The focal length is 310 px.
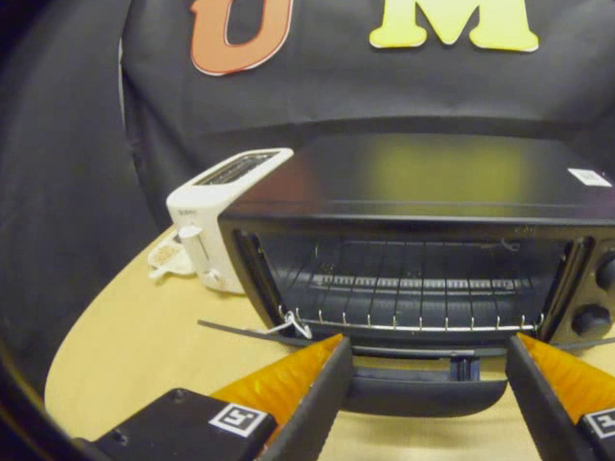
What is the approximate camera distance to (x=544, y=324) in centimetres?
18.7

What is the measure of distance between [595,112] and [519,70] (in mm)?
206

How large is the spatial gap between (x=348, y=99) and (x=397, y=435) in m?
0.616

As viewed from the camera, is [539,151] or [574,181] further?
[539,151]

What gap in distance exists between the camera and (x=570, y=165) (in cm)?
21.0

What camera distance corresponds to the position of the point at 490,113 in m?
0.489

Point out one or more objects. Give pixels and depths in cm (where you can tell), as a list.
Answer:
- dark door handle [424, 397]
- black toaster oven [437, 186]: 21.1 cm
- white pop-up toaster [218, 206]
- wire rack [407, 294]

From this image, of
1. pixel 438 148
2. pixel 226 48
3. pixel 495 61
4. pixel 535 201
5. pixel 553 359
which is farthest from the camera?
pixel 226 48

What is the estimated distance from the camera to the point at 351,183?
0.243 meters

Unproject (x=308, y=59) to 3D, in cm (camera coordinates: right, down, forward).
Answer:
(-3.5, -39.1, 55.6)

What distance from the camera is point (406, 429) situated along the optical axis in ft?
0.679

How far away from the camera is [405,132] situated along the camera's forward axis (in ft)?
1.847

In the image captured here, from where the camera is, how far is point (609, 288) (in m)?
0.133

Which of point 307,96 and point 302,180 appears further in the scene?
point 307,96

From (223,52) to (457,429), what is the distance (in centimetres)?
83.6

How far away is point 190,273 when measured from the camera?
0.486 meters

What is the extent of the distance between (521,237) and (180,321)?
42.3 cm

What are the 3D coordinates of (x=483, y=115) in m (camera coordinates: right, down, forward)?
(0.321, -0.262, 0.496)
